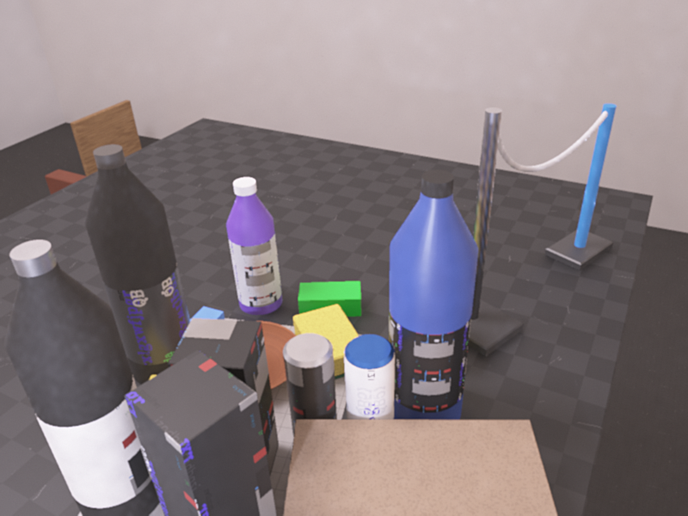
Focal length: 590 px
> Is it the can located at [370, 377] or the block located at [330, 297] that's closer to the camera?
the can
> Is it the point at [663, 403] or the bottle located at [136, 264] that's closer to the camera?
the bottle located at [136, 264]
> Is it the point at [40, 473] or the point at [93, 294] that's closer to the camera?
the point at [93, 294]
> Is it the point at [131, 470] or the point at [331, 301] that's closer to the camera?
the point at [131, 470]
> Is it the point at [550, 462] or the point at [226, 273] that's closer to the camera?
the point at [550, 462]
